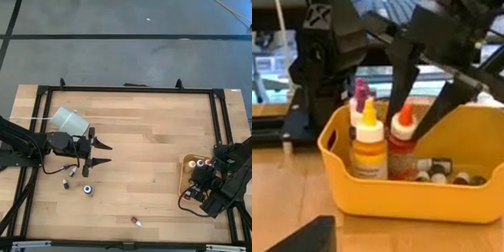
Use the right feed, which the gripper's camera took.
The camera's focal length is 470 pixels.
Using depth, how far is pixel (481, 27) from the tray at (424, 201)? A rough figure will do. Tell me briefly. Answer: About 17 centimetres.
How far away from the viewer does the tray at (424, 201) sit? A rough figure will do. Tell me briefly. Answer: 46 centimetres or so.
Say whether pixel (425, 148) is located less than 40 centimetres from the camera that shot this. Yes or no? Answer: no
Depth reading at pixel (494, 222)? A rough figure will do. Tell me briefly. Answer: Roughly 48 centimetres from the viewpoint.
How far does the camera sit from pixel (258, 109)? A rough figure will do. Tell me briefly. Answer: Somewhere near 74 centimetres.
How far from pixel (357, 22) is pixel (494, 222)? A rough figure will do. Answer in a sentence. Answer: That's roughly 29 centimetres.
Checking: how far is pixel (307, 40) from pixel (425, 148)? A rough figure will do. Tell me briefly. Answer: Close to 20 centimetres.
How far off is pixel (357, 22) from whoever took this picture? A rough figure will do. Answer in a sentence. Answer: I'd say 58 centimetres.
